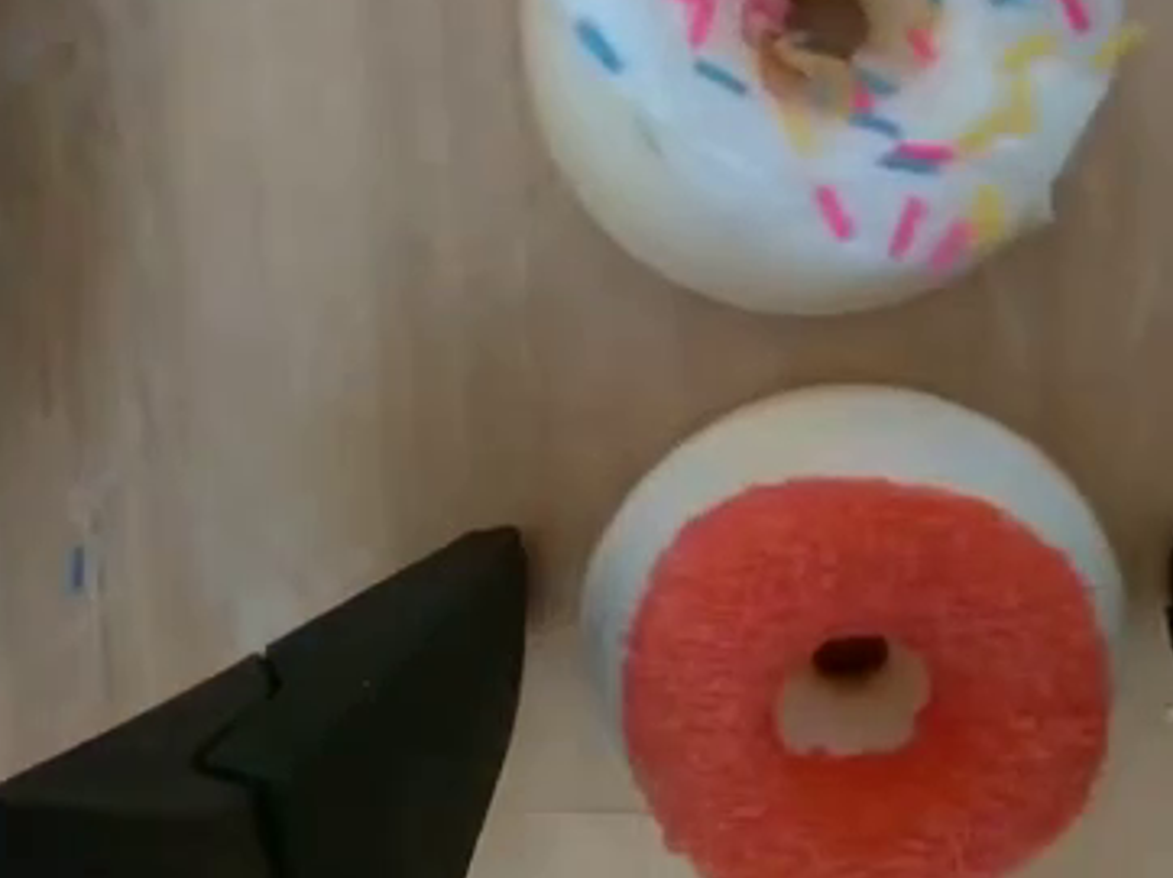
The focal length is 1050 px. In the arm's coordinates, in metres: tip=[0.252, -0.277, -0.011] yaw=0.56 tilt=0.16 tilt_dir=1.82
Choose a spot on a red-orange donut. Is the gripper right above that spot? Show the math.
Red-orange donut: at (866, 669)
Spot straight below the gripper: (837, 547)
Offset right in the picture ≈ 0.002 m
Offset up in the picture ≈ -0.007 m
Picture right, in the arm's axes = (cos(yaw), sin(yaw)) = (cos(0.56), sin(0.56)) = (0.847, 0.531)
Picture up, in the arm's axes = (-sin(yaw), cos(yaw)) = (-0.531, 0.847)
Move = offset right * picture right + offset up * picture up = 0.002 * (0.847, 0.531) + (-0.007) * (-0.531, 0.847) = (0.005, -0.005) m
Target = tip + move = (0.252, -0.277) + (0.005, -0.005) = (0.257, -0.282) m
Length of the move = sqrt(0.005^2 + (-0.005)^2) = 0.007 m
Lined up (within 0.02 m)? 0.007 < 0.02, so yes
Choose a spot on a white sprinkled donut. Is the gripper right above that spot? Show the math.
White sprinkled donut: at (824, 27)
Spot straight below the gripper: (837, 547)
Offset right in the picture ≈ -0.002 m
Offset up in the picture ≈ 0.051 m
Picture right, in the arm's axes = (cos(yaw), sin(yaw)) = (cos(0.56), sin(0.56)) = (0.847, 0.531)
Picture up, in the arm's axes = (-sin(yaw), cos(yaw)) = (-0.531, 0.847)
Move = offset right * picture right + offset up * picture up = -0.002 * (0.847, 0.531) + 0.051 * (-0.531, 0.847) = (-0.029, 0.042) m
Target = tip + move = (0.252, -0.277) + (-0.029, 0.042) = (0.223, -0.235) m
Length of the move = sqrt((-0.029)^2 + 0.042^2) = 0.051 m
Lined up (within 0.02 m)? 0.051 >= 0.02, so no
